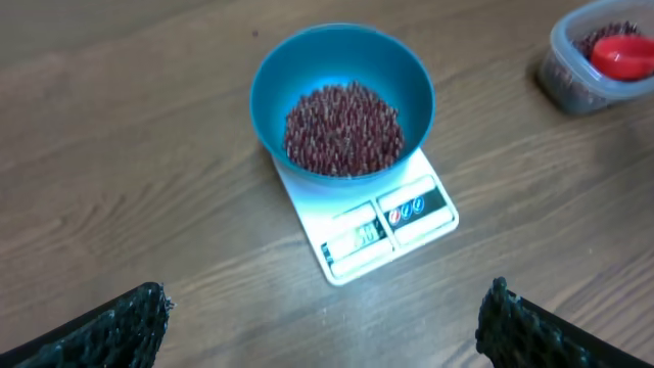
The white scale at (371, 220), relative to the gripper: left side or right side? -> Right.
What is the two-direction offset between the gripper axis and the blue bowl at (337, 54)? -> Right by 0.4 inches, up by 1.6 inches.
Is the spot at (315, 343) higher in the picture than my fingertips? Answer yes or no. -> No.
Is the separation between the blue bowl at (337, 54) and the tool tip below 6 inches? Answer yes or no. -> No.
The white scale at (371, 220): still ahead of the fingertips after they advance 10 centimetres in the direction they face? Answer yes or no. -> Yes.
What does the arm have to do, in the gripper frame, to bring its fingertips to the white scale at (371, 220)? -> Right by 1.7 inches, down by 4.4 inches, forward by 8.7 inches.
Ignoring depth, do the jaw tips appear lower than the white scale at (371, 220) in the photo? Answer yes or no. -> Yes.
